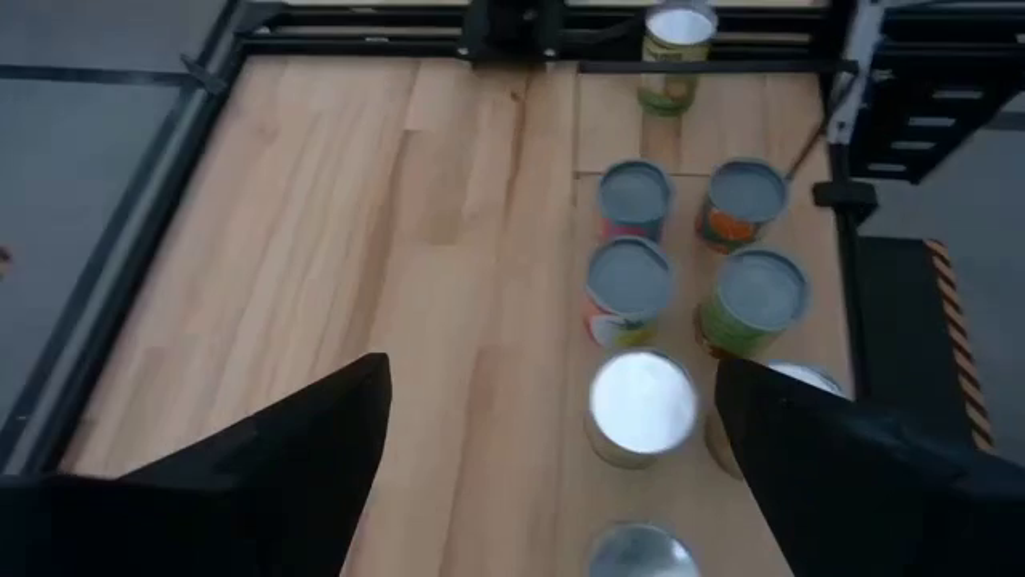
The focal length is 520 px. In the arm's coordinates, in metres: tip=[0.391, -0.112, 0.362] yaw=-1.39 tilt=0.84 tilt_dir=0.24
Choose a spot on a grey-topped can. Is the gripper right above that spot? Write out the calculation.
Grey-topped can: pixel (635, 185)
Spot straight below the gripper: (560, 517)
Error right in the image ≈ 0.074 m
Error up in the image ≈ 0.256 m
Image right, in the arm's axes = (cos(yaw), sin(yaw)) = (cos(-1.39), sin(-1.39)) = (0.180, -0.984)
Image up, in the arm's axes = (-sin(yaw), cos(yaw)) = (0.984, 0.180)
Move = error right × image right + error up × image up = 0.074 × (0.180, -0.984) + 0.256 × (0.984, 0.180) = (0.265, -0.027) m
Target = tip + move = (0.391, -0.112) + (0.265, -0.027) = (0.656, -0.139) m
Length of the move = √(0.265² + (-0.027)²) = 0.266 m
Lined up (within 0.02 m)? 0.266 ≥ 0.02, so no
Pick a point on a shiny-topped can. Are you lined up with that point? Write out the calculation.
Shiny-topped can: pixel (628, 271)
Spot straight below the gripper: (560, 517)
Error right in the image ≈ 0.057 m
Error up in the image ≈ 0.160 m
Image right, in the arm's axes = (cos(yaw), sin(yaw)) = (cos(-1.39), sin(-1.39)) = (0.180, -0.984)
Image up, in the arm's axes = (-sin(yaw), cos(yaw)) = (0.984, 0.180)
Move = error right × image right + error up × image up = 0.057 × (0.180, -0.984) + 0.160 × (0.984, 0.180) = (0.168, -0.027) m
Target = tip + move = (0.391, -0.112) + (0.168, -0.027) = (0.559, -0.139) m
Length of the move = √(0.168² + (-0.027)²) = 0.170 m
Lined up (within 0.02 m)? 0.170 ≥ 0.02, so no
